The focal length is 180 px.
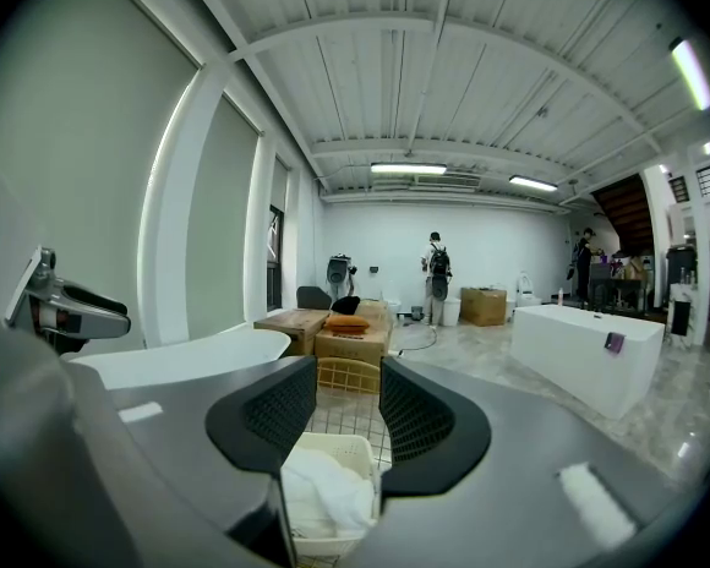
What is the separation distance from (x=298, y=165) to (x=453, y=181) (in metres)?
2.692

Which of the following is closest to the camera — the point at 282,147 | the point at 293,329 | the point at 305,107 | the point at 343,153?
the point at 293,329

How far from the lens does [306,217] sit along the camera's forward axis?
2.770 metres

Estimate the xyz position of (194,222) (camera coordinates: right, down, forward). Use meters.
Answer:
(-1.123, -0.411, 0.982)

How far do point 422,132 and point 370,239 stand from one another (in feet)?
7.129

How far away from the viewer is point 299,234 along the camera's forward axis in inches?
98.54

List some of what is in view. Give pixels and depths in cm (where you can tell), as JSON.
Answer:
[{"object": "towels", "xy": [313, 495]}, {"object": "hall", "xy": [435, 274], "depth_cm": 301.1}]

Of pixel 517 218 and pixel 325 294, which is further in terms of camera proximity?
pixel 517 218

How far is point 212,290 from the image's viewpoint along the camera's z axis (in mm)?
1213

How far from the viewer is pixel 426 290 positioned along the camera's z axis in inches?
127.59

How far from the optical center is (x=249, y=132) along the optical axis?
1349 mm

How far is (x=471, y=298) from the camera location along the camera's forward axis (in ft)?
10.480

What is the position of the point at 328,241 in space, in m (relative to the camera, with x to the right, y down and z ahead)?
(-0.559, -0.896, 3.801)

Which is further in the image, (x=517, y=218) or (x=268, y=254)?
(x=517, y=218)

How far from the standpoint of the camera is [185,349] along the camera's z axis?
2.404 ft

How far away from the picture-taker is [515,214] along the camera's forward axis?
328.7 centimetres

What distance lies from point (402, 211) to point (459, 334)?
2.586m

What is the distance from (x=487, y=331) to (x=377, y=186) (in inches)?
128.67
